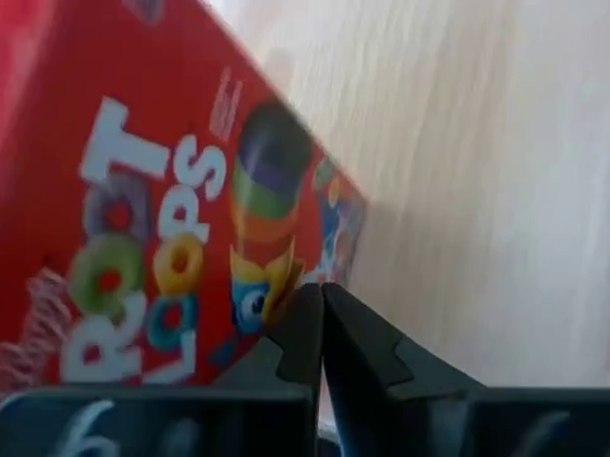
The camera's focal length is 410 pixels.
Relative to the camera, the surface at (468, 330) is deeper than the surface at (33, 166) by 20.7cm.
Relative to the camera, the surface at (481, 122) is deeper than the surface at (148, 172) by 21.2cm.
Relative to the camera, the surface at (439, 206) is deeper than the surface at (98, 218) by 21.8cm.
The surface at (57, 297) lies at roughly 6.3cm from the camera.
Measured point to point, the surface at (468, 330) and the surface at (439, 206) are 8.4cm apart.
